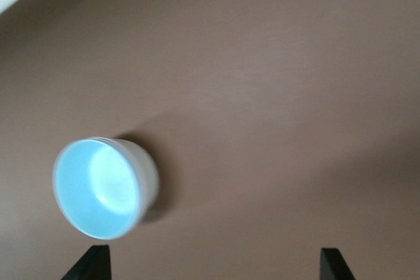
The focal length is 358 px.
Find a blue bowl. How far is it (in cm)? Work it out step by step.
Pixel: (100, 189)
Edges: (52, 188), (159, 188)
Span in the image = 159 - 52 = 107 px
True span: about 13.2 cm
Distance from the camera = focal length * true span / span in the image = 358 * 13.2 / 107 = 44.2 cm
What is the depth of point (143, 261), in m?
0.478
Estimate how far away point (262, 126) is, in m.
0.394
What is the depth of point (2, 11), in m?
0.503
